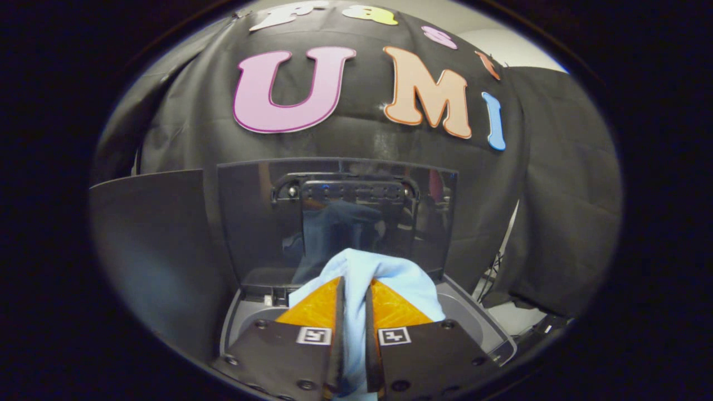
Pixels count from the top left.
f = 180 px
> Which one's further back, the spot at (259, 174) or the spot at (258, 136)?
the spot at (258, 136)
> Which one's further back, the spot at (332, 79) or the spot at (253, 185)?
the spot at (332, 79)
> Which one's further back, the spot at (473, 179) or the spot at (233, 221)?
the spot at (473, 179)
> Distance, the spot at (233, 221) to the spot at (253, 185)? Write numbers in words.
six centimetres
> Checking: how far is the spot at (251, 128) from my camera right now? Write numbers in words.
thirty-two centimetres
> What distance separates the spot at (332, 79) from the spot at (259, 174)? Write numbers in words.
thirty-two centimetres
